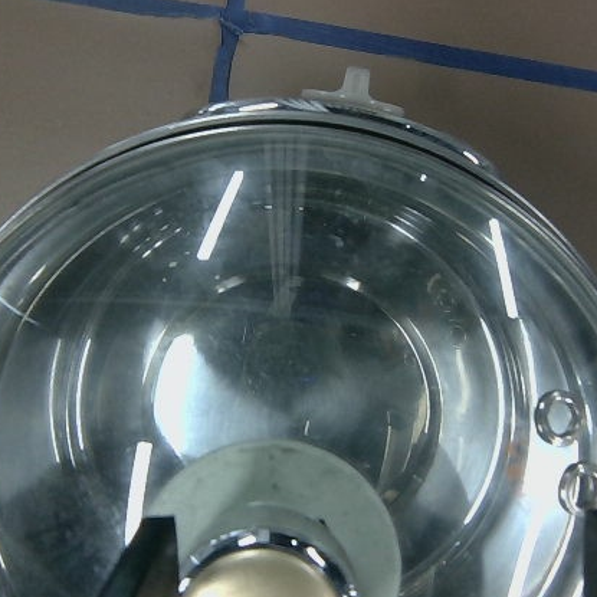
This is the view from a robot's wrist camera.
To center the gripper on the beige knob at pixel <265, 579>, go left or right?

Left.

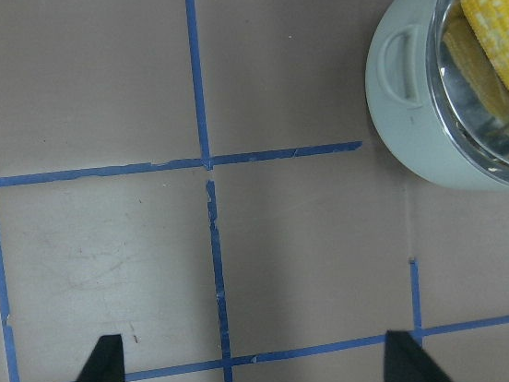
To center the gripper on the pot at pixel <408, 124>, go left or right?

Right.

